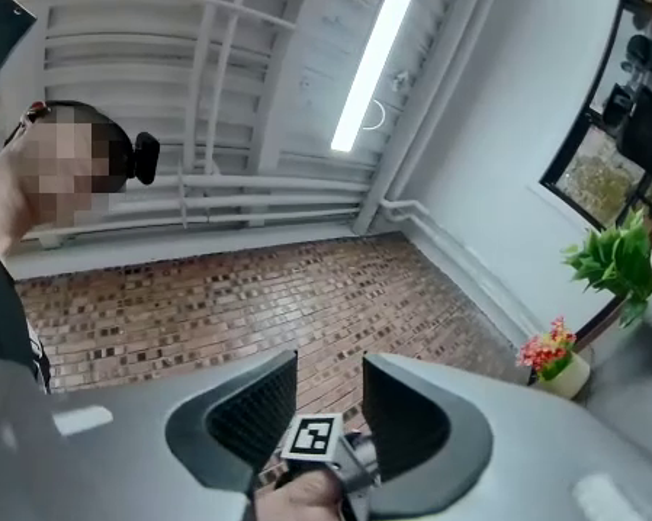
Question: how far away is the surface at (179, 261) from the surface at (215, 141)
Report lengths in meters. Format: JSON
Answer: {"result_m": 0.99}

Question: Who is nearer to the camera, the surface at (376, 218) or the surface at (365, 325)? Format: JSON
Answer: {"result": "surface at (365, 325)"}

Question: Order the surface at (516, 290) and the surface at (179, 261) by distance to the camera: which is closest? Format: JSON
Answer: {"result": "surface at (179, 261)"}

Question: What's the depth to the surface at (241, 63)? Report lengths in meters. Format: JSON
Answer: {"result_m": 1.18}

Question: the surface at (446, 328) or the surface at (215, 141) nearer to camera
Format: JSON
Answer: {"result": "surface at (215, 141)"}

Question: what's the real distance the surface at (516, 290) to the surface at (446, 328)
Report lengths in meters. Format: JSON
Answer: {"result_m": 0.88}

